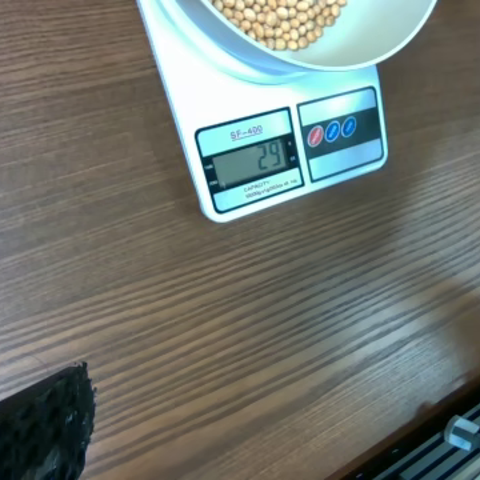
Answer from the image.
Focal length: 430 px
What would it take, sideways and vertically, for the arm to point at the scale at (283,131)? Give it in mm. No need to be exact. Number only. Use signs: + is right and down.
[-13, -11]

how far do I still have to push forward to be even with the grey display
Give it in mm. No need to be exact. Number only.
204

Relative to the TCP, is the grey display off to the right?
nope

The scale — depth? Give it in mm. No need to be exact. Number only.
290

